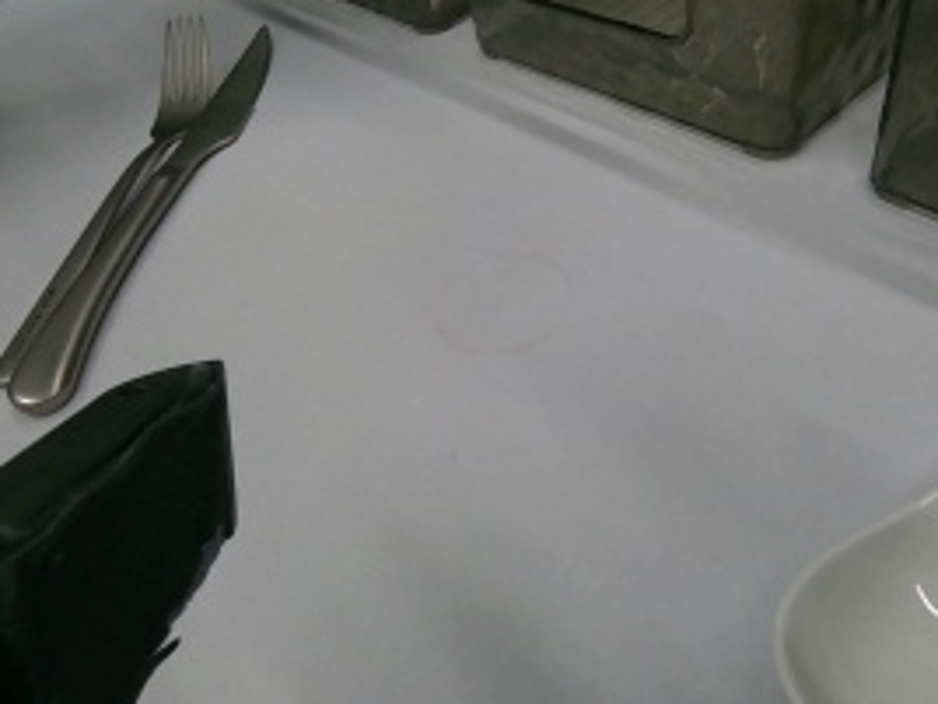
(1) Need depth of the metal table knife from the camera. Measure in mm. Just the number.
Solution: 224
